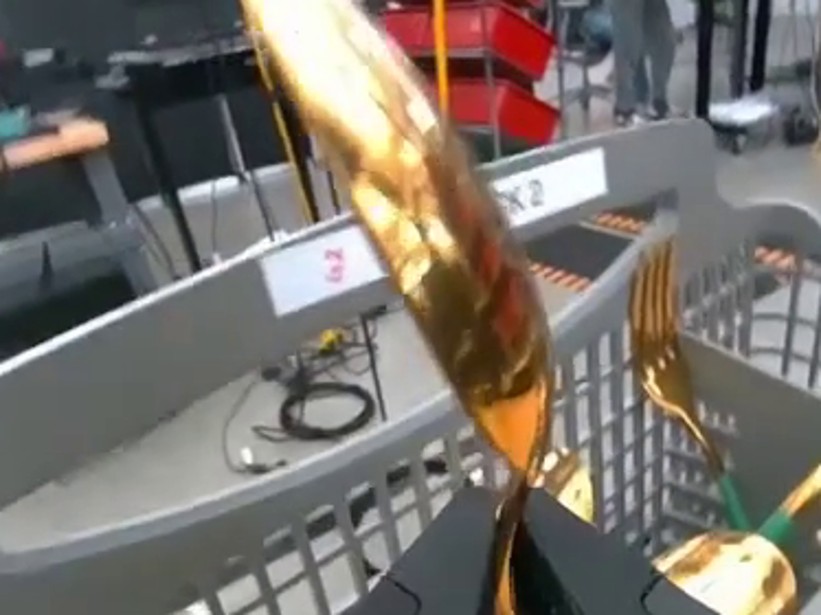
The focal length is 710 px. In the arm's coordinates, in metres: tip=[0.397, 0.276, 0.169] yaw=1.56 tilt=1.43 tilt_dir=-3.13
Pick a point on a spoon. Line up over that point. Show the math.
Spoon: at (405, 194)
Spot straight below the gripper: (510, 521)
Offset right in the image ≈ -0.007 m
Offset up in the image ≈ -0.009 m, after correcting for the viewing angle (in raw pixels, the point is above the landing spot)
Image right, in the arm's axes = (cos(yaw), sin(yaw)) = (cos(1.56), sin(1.56)) = (0.011, 1.000)
Image up, in the arm's axes = (-sin(yaw), cos(yaw)) = (-1.000, 0.011)
Move = offset right · image right + offset up · image up = -0.007 · (0.011, 1.000) + (-0.009) · (-1.000, 0.011) = (0.009, -0.007) m
Target = tip + move = (0.397, 0.276) + (0.009, -0.007) = (0.406, 0.269) m
Length of the move = √(0.009² + (-0.007)²) = 0.011 m
Lined up before moving (within 0.02 m)? 0.011 < 0.02, so yes
